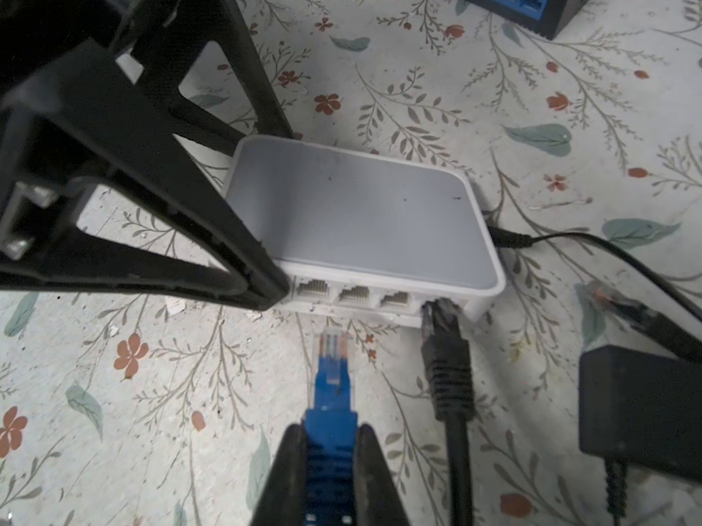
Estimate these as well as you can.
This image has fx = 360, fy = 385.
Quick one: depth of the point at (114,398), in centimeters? 17.0 cm
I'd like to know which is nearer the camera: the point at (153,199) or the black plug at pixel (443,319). The point at (153,199)
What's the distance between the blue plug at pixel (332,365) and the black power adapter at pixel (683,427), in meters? 0.116 m
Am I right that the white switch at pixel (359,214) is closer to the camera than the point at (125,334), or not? Yes
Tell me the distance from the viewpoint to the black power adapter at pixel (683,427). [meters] 0.126 m
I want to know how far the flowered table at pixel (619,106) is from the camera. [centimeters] 19.7 cm
